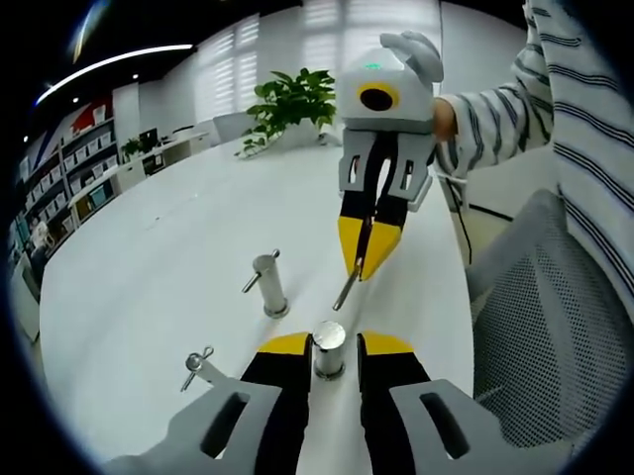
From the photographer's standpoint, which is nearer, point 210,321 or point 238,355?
point 238,355

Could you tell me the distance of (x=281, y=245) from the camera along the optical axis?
286 millimetres

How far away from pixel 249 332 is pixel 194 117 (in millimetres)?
4424

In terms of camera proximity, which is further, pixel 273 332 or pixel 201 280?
pixel 201 280

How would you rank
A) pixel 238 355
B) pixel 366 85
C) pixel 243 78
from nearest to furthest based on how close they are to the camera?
pixel 366 85 → pixel 238 355 → pixel 243 78

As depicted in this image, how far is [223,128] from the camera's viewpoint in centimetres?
109.9

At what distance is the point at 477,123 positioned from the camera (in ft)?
0.546

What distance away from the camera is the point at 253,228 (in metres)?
0.321

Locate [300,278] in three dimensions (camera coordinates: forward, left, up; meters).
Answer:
(0.238, 0.035, -0.041)

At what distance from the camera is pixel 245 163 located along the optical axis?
63.7 centimetres

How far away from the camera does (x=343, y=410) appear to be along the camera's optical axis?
0.408 feet

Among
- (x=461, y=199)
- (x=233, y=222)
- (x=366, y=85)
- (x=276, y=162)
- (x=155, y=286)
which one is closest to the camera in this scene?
(x=366, y=85)

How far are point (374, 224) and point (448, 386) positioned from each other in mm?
121

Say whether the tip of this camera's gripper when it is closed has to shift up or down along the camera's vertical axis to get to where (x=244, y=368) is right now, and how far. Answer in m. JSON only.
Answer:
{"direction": "down", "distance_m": 0.051}

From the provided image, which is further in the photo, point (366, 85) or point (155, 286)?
point (155, 286)

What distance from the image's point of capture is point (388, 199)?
0.153 meters

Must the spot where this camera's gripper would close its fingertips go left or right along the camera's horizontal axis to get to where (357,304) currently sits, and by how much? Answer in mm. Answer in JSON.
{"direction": "right", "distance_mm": 23}

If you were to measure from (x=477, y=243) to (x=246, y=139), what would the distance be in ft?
6.920

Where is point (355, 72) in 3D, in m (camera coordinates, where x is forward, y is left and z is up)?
(0.105, -0.016, 0.112)

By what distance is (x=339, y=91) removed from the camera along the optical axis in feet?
0.411

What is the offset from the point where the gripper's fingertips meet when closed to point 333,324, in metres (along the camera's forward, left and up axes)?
(0.005, 0.002, 0.009)

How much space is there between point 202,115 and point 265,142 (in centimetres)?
346.9

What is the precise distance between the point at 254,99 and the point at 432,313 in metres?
3.275

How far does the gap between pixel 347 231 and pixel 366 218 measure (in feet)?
0.058

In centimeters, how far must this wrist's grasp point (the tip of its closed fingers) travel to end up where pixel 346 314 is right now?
8.6

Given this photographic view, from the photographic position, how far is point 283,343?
0.089 meters

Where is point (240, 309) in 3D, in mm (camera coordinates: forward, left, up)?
(199, 96, -70)
